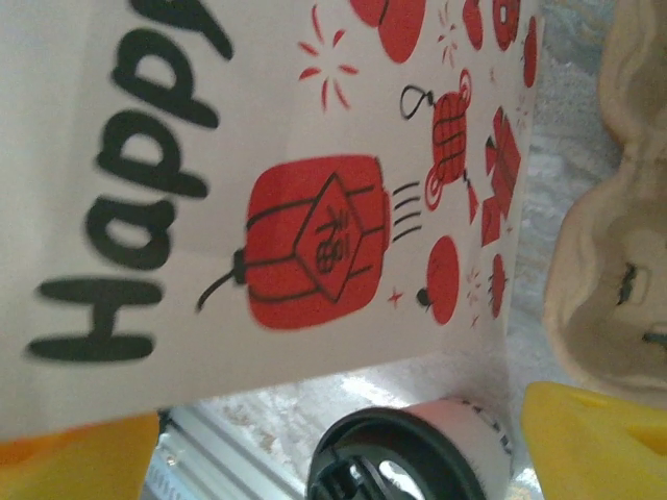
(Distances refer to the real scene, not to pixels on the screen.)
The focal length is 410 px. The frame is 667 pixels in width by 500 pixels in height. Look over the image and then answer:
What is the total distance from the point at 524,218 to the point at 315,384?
21.0 centimetres

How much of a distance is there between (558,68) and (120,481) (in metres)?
0.30

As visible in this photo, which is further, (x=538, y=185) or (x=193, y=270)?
(x=538, y=185)

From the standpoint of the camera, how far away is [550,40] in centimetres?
26.1

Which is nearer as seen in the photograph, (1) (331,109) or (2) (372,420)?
(1) (331,109)

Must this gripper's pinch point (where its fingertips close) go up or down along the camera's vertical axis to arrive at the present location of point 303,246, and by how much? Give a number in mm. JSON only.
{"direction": "up", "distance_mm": 36}

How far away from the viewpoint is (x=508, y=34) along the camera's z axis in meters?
0.21

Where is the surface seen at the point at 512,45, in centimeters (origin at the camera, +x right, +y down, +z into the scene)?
(9.7, -11.2, 22.0)

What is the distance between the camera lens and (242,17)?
7.8cm

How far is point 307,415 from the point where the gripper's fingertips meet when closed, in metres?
0.27

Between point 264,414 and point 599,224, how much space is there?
1.020 feet

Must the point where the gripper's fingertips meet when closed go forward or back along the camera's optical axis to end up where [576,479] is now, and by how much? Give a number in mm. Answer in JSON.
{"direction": "back", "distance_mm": 19}

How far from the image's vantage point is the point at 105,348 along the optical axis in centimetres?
6.5

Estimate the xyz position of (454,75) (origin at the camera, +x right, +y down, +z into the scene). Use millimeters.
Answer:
(47, -69, 160)

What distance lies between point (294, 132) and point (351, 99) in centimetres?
2.4

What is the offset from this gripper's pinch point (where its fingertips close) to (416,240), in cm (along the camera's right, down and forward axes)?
(2.8, -3.9, 5.5)

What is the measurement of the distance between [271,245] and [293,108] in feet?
0.10

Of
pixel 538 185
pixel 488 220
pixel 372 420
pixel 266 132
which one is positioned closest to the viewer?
pixel 266 132

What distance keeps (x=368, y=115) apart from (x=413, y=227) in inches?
1.82

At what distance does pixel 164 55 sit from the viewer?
67 mm

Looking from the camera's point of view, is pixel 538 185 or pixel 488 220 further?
pixel 538 185

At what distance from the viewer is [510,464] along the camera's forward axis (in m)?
0.23

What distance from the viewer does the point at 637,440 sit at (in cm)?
7.1

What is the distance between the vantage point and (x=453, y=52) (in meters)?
0.16

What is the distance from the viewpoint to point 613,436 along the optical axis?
0.214ft

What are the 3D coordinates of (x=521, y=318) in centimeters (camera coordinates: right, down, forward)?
(11.8, 4.3, 25.6)

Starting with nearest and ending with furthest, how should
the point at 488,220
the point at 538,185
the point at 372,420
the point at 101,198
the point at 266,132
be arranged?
the point at 101,198
the point at 266,132
the point at 372,420
the point at 488,220
the point at 538,185
